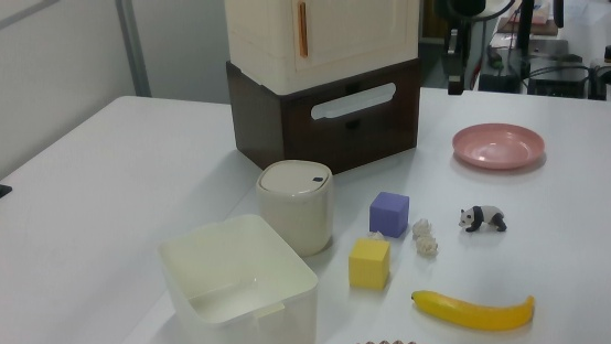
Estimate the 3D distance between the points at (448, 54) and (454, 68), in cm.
4.7
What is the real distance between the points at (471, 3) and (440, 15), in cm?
4.6
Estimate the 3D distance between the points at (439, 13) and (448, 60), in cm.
6.5
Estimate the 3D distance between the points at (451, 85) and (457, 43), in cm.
7.5
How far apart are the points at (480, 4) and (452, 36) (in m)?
0.054
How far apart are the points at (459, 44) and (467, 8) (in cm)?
5.3
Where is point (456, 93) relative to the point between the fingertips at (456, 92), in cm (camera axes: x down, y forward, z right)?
0.3, -0.7, -0.2
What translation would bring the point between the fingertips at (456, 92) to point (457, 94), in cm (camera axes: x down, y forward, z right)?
0.5, -0.6, 0.0
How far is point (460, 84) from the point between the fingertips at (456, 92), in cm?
2.0
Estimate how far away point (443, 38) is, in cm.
98.5
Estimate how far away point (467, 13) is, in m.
0.938
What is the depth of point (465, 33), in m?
0.970
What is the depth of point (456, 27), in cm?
95.0
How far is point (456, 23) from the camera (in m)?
0.948
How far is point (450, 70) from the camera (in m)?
0.999
